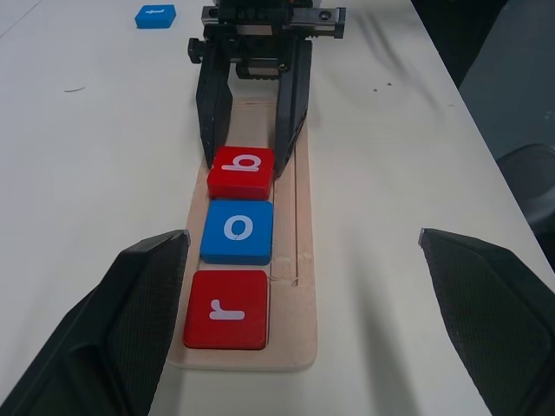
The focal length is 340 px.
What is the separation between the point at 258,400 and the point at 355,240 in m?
0.081

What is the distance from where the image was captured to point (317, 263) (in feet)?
0.515

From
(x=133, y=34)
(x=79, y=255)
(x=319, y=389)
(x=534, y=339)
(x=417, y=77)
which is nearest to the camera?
(x=534, y=339)

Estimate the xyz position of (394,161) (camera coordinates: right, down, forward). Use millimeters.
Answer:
(66, -28, 196)

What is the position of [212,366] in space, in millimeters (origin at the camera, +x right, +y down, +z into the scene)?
(-24, 58, 125)

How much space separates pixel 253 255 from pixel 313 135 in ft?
0.317

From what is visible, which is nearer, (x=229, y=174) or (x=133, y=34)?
(x=229, y=174)

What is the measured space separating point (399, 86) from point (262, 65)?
108 mm

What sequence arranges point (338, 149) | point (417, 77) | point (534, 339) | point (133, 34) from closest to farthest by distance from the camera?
1. point (534, 339)
2. point (338, 149)
3. point (417, 77)
4. point (133, 34)

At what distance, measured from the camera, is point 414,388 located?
0.408 ft

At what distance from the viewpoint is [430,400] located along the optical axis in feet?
0.399

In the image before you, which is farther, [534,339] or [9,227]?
[9,227]

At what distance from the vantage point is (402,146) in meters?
0.204

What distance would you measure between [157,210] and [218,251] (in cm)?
5.3

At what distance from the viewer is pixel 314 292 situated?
14.4 cm

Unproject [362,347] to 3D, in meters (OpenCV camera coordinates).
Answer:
(0.033, 0.054, 0.134)

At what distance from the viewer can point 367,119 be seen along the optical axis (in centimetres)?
22.0

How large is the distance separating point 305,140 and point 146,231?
0.102 meters

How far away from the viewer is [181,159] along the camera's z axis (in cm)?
20.2

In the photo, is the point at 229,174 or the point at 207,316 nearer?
the point at 207,316

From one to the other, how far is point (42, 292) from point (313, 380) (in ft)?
0.420

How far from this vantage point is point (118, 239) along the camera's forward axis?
0.170 meters

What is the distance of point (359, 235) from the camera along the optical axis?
16.6cm
